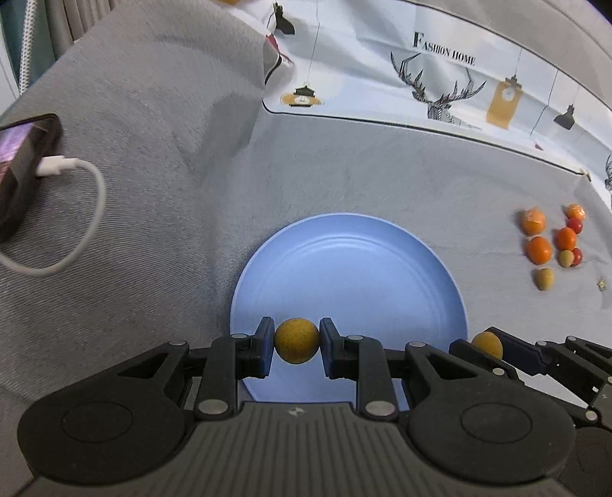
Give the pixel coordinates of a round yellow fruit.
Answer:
(297,345)

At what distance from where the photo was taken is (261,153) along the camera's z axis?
32.0 centimetres

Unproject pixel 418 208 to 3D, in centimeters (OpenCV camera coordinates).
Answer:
(13.8, -5.4, 30.3)

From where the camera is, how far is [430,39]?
0.332 m

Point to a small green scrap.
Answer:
[601,284]

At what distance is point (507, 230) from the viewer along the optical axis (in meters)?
0.304

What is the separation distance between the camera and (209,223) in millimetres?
233

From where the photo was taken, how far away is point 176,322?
0.547 ft

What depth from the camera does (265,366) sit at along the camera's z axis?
9.9cm

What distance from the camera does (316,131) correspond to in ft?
1.151

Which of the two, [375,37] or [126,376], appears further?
[375,37]

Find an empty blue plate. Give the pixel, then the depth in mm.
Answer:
(356, 268), 249 mm

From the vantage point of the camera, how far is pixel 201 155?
212 millimetres

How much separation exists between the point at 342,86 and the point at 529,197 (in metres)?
0.361

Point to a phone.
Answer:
[23, 168]

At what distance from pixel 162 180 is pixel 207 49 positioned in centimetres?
14.5

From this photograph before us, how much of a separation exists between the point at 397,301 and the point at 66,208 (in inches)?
9.84

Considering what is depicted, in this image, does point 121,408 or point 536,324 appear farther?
point 536,324

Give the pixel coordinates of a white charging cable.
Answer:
(99,211)

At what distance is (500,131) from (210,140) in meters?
0.527

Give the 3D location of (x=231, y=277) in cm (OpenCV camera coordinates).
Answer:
(-5.5, 1.8, 22.8)

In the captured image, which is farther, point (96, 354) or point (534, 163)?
point (534, 163)
